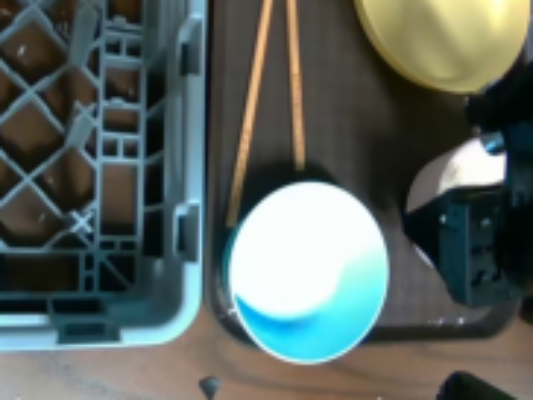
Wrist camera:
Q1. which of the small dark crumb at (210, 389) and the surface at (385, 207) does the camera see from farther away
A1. Probably the surface at (385, 207).

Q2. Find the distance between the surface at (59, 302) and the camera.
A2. 28.2 cm from the camera.

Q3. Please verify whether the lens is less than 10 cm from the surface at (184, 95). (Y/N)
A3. N

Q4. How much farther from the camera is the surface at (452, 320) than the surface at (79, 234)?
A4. It's 14.7 cm deeper.

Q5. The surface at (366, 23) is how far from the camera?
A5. It's about 40.5 cm away.

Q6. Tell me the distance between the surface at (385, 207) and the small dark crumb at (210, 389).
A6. My estimate is 20.1 cm.

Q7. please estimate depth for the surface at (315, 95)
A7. I'd say 39.3 cm.

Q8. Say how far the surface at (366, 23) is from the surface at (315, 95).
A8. Close to 7.1 cm.

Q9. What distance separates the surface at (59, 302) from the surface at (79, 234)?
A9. 4.3 cm

